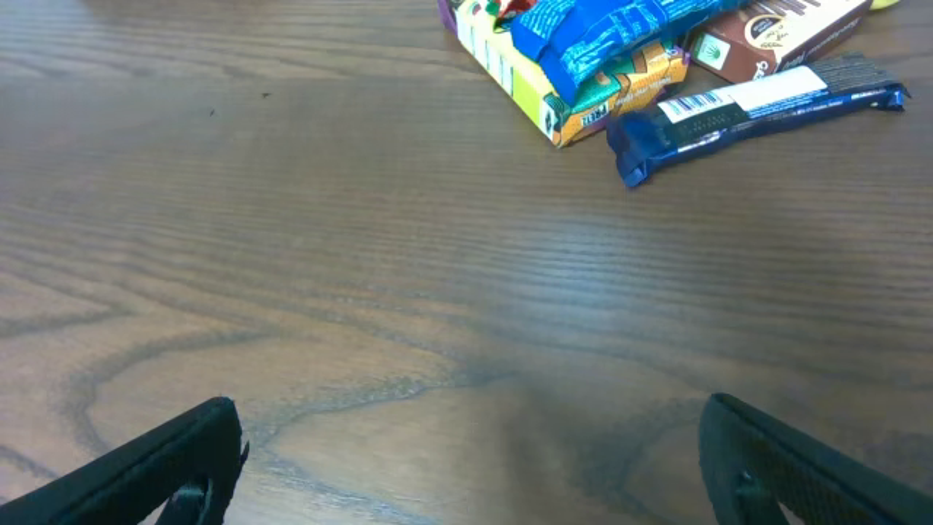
gripper tip distance to the brown box at column 773, row 35 (cm) = 26
TCP to the yellow-green Pretz box at column 630, row 80 along tool axis (cm) = 18
tool-frame up/down offset to the blue packet at column 662, row 136 (cm) = up: 3
the yellow-green Pretz box at column 630, row 80 vertical misalignment, end effector frame (cm) = up: 5
gripper advance to level with the blue packet at column 662, row 136 (cm) = 15
